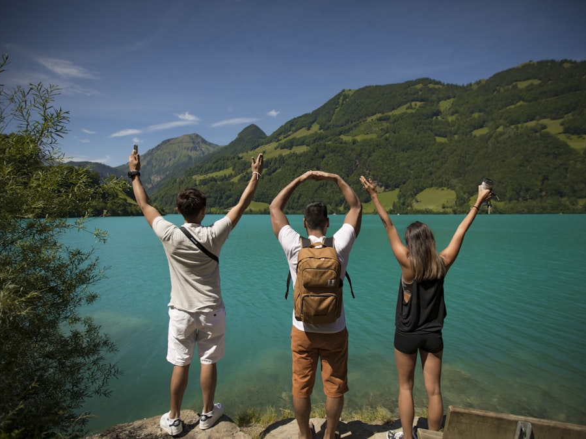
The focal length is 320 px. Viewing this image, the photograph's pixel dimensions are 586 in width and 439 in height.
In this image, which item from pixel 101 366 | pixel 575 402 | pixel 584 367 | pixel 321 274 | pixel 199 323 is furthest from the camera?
pixel 584 367

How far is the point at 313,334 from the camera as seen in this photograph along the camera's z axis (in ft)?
11.4

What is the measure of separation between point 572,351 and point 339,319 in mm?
11971

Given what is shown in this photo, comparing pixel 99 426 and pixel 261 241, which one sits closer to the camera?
pixel 99 426

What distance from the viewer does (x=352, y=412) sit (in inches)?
275

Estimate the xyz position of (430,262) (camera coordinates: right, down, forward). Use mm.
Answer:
(1534, 478, 3587)

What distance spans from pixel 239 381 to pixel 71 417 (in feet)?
17.3

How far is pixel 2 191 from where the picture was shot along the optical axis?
3626 millimetres

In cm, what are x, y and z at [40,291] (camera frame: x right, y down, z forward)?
(-312, 90, 410)

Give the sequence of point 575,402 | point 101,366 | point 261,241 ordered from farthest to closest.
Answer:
1. point 261,241
2. point 575,402
3. point 101,366

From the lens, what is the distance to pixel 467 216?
4.29 meters

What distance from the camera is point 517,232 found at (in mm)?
59024

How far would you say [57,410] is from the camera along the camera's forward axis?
12.2 feet

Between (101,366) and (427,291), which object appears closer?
(427,291)

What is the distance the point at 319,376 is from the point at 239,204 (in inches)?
269

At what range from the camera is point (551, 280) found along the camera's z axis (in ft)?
71.1

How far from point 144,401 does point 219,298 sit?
20.1ft

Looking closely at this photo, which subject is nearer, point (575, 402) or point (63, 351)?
point (63, 351)

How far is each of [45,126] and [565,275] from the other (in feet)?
98.4

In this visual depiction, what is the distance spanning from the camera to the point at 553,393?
8.12 meters

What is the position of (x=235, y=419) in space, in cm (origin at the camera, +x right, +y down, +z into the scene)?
(-101, 353, 572)

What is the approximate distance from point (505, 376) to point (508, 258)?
26.2m

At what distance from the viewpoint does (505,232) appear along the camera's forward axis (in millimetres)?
60617
